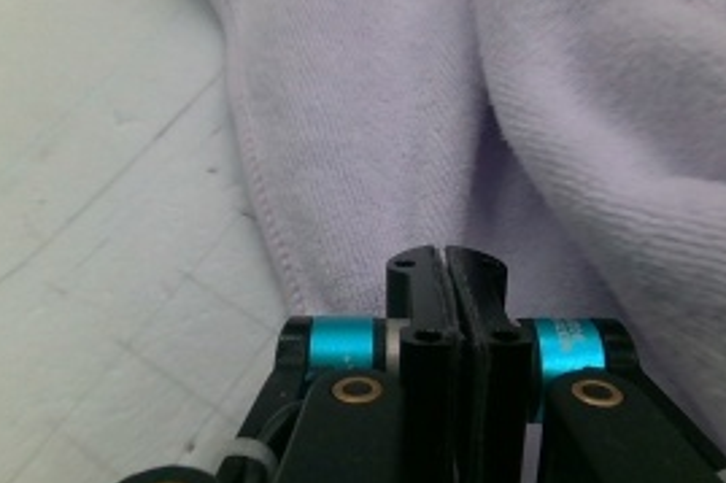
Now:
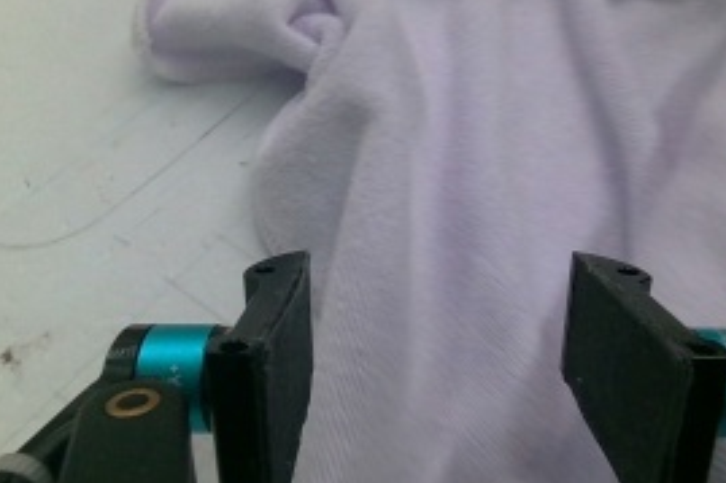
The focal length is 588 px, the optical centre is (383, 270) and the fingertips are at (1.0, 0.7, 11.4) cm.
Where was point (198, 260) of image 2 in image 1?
[159, 311]
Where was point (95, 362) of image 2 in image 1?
[29, 467]
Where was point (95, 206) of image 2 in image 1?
[21, 243]
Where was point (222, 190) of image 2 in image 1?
[187, 209]
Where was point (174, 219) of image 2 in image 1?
[124, 255]
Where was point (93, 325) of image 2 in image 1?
[23, 414]
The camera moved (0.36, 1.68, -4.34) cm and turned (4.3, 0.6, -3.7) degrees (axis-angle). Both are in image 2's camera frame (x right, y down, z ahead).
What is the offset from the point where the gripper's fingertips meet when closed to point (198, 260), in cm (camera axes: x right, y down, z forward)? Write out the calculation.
Same point in image 1: (159, 311)
Lens distortion: small
Corrected for the turn = (159, 311) rotated by (-4.3, -0.6, 3.7) degrees = (147, 341)
Disparity in y = 341 - 260 = 81 px
Pixels from centre = 341 - 270 = 71 px
Depth = (focal length * move down - pixels from centre * move ahead) / disparity = (588 * 1.68 - 71 * (-4.34)) / 81 = (987.84 - (-308.14)) / 81 = 1295.98 / 81 = 16.0 cm
Right of the camera = (x - centre x) * depth / focal length = (198 - 383) * 16.0 / 588 = -5.0 cm
Down from the camera = (y - centre y) * depth / focal length = (260 - 270) * 16.0 / 588 = -0.3 cm
Offset = (right, down, depth) - fingertips = (-5.0, -0.3, 16.0) - (1.0, 0.7, 11.4) = (-6.0, -1.0, 4.6) cm
Between the fingers? no
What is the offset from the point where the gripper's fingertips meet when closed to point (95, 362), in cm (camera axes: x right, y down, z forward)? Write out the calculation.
Same point in image 1: (29, 467)
Lens distortion: small
Corrected for the turn = (29, 467) rotated by (-4.3, -0.6, 3.7) degrees = (-3, 494)
Disparity in y = 494 - 362 = 132 px
Pixels from centre = 494 - 270 = 224 px
Depth = (focal length * move down - pixels from centre * move ahead) / disparity = (588 * 1.68 - 224 * (-4.34)) / 132 = (987.84 - (-972.16)) / 132 = 1960 / 132 = 14.8 cm
Right of the camera = (x - centre x) * depth / focal length = (95 - 383) * 14.8 / 588 = -7.2 cm
Down from the camera = (y - centre y) * depth / focal length = (362 - 270) * 14.8 / 588 = 2.3 cm
Offset = (right, down, depth) - fingertips = (-7.2, 2.3, 14.8) - (1.0, 0.7, 11.4) = (-8.2, 1.6, 3.4) cm
Between the fingers? no
